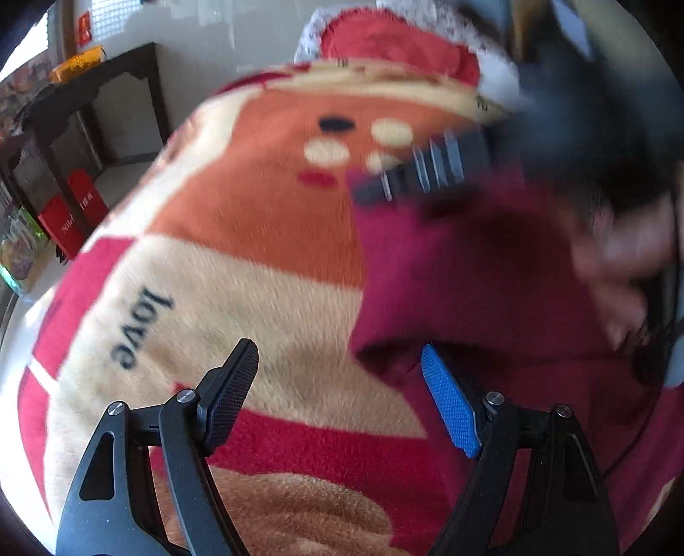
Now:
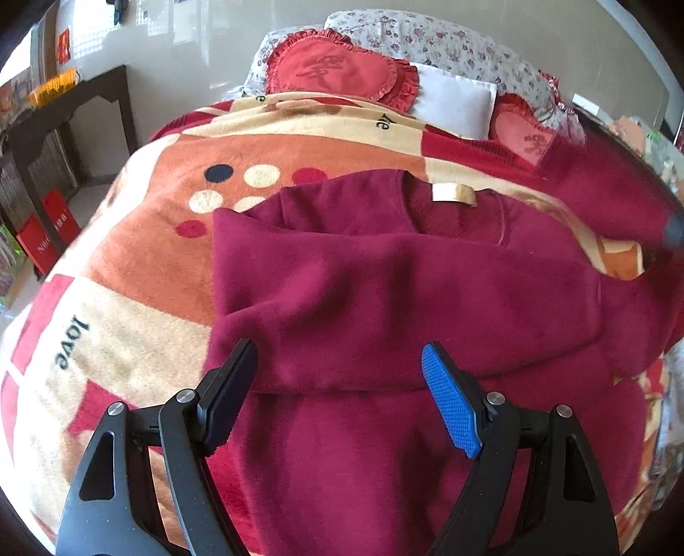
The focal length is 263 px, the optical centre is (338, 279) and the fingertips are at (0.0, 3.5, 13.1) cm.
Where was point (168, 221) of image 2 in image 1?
[282, 168]
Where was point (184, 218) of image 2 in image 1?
[303, 166]
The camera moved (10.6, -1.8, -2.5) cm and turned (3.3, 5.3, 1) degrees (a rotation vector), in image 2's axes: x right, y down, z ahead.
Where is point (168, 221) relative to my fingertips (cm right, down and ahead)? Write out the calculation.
Same point in image 1: (282, 168)
Lens distortion: too large to triangulate
Estimated depth ≈ 22.1 cm
Right of the camera ≈ -17.1 cm
Down from the camera ≈ -5.8 cm
From the fingertips = (right, down, depth) − fingertips = (-17.1, -5.8, 22.1) − (0.0, 3.5, 13.1) = (-17.1, -9.3, 9.0) cm
Would closing now pinch that exact spot? no
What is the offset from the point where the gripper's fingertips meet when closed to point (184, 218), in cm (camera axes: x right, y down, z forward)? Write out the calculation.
Same point in image 1: (303, 166)
Lens distortion: too large to triangulate
Estimated depth ≈ 22.7 cm
Right of the camera ≈ -15.5 cm
Down from the camera ≈ -6.1 cm
From the fingertips = (right, down, depth) − fingertips = (-15.5, -6.1, 22.7) − (0.0, 3.5, 13.1) = (-15.5, -9.6, 9.6) cm
Would closing now pinch that exact spot? no
